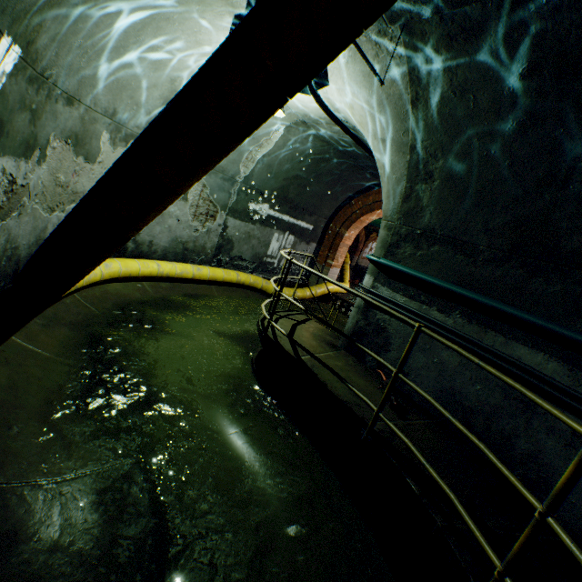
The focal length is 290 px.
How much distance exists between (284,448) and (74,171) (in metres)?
5.03

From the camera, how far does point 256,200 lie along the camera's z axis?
8.29m

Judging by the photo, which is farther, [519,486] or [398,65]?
[398,65]

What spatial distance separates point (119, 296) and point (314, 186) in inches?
247

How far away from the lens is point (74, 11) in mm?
2717

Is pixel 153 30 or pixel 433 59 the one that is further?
pixel 153 30

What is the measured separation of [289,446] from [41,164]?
4.81 m

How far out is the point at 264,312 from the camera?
4.61m

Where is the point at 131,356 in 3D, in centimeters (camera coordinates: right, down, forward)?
(-245, 100, 447)

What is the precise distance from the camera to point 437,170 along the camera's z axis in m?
3.74

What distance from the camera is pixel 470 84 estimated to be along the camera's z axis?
9.59 feet

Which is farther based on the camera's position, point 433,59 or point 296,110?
point 296,110

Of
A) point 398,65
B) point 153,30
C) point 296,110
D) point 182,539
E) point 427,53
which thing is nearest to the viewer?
point 182,539

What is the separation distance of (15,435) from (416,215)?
16.4 ft

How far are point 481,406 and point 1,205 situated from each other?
19.2 feet

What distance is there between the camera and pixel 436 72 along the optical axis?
9.99 ft

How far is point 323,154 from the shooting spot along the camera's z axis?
303 inches

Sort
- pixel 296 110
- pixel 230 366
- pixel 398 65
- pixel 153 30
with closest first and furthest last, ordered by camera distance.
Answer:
1. pixel 398 65
2. pixel 153 30
3. pixel 230 366
4. pixel 296 110

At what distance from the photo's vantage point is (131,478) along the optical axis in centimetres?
259

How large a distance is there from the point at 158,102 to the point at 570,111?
5.58m

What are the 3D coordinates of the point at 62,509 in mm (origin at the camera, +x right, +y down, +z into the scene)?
(-1685, 1612, 2145)

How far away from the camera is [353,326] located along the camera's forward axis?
194 inches

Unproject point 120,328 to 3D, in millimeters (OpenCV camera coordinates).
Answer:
(-2827, 626, 4824)
